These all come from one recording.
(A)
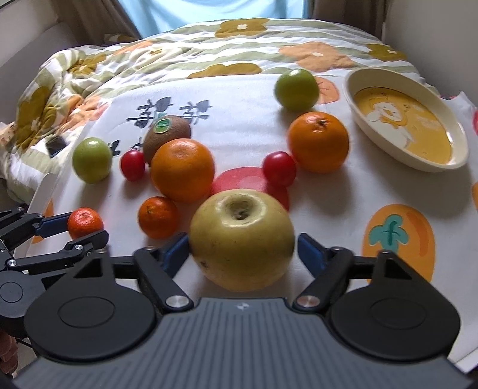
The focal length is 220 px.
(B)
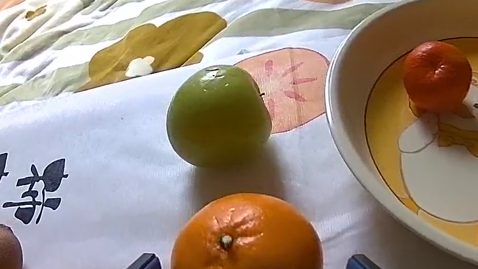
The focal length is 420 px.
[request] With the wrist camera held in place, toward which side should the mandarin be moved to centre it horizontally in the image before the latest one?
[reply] right
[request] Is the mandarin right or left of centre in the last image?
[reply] right
